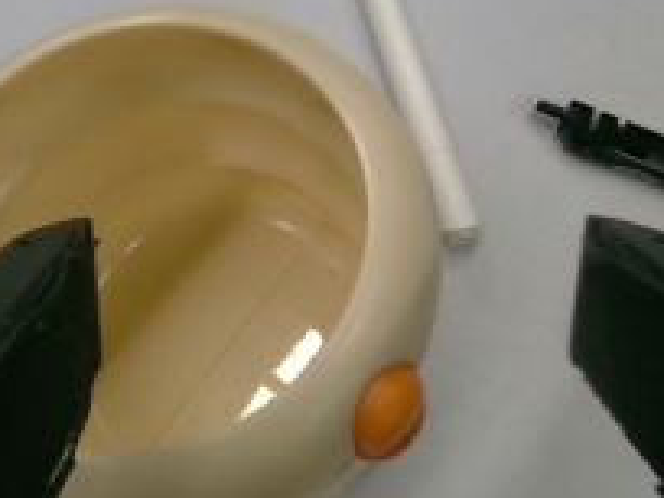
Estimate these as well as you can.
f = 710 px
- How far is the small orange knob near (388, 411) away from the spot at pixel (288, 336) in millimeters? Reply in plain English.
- I'd say 100 mm.
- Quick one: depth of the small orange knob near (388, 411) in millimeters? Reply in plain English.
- 112 mm or so.
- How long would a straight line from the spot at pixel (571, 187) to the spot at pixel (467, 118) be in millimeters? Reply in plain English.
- Close to 39 mm.
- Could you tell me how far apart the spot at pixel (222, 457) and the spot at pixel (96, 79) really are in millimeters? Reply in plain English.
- My estimate is 81 mm.
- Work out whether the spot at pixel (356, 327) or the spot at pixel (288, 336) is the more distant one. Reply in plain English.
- The spot at pixel (288, 336), I'd say.
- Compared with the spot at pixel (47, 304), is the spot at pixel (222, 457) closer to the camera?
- Nope.
